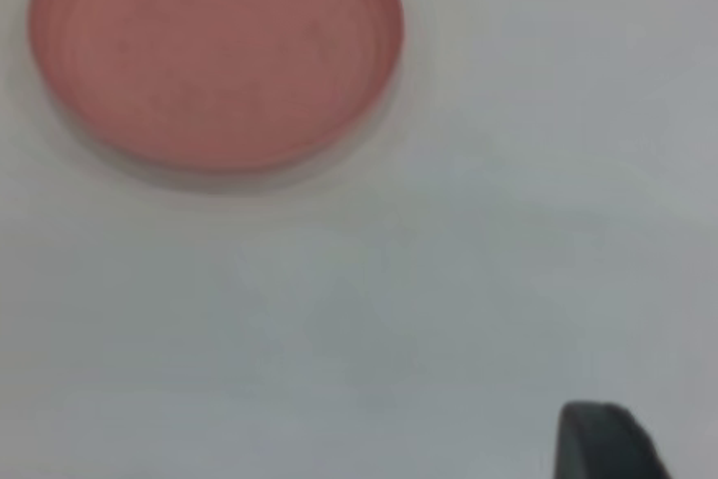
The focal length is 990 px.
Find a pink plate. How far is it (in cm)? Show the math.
Location: (215, 26)
Endpoints: (28, 29), (403, 29)
Apparent size = 403 - 28 = 375 px
Actual size ≈ 20.6 cm
Depth = focal length · actual size / apparent size = 990 · 20.6 / 375 = 54.4 cm
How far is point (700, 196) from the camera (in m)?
0.523
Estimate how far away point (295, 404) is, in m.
0.451
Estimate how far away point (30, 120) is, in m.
0.528
